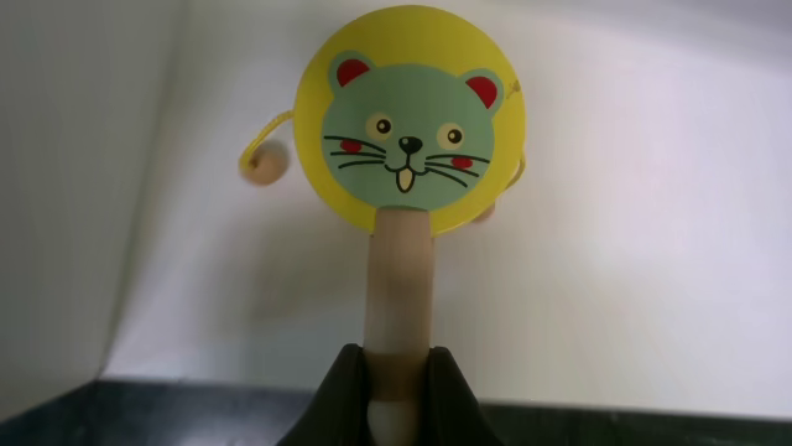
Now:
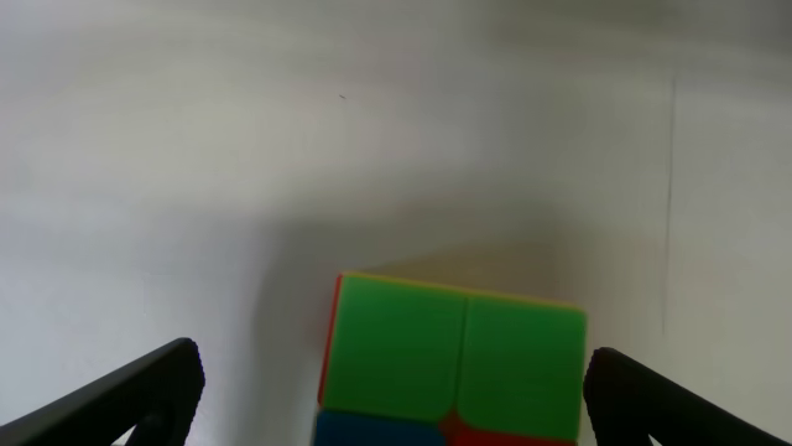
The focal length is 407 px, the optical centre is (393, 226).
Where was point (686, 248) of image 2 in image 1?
out of view
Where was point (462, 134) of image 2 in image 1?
out of view
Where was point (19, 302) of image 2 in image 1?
[642, 288]
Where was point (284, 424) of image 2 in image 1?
out of view
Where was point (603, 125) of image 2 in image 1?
out of view
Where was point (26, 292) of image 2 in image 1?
[645, 280]
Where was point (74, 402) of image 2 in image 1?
on the gripper
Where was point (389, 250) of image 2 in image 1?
out of view
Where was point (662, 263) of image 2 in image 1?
out of view
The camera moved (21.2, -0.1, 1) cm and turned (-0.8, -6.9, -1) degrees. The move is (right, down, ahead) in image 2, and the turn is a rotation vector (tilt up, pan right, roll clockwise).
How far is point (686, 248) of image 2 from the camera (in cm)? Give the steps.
Same point in image 1: out of view, so can't triangulate
Depth by eye ~ 14.0 cm
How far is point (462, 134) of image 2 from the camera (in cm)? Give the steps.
Same point in image 1: out of view, so can't triangulate
Depth by eye ~ 13.8 cm
